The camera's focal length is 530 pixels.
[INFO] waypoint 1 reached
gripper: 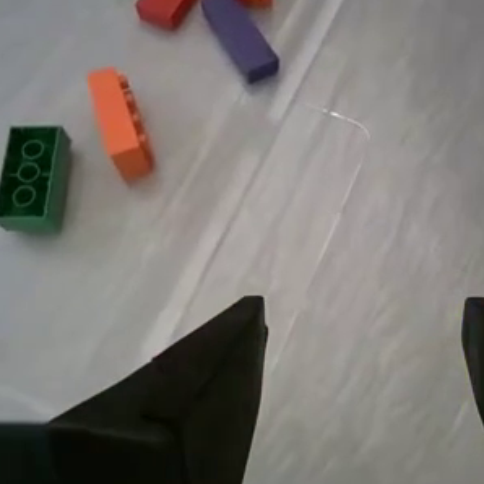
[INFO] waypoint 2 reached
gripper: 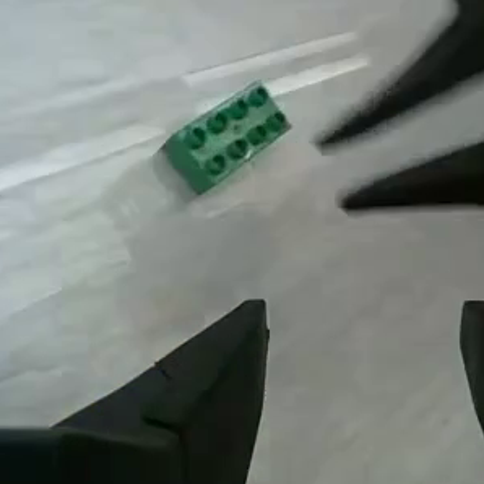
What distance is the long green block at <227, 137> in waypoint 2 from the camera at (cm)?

26.9 centimeters

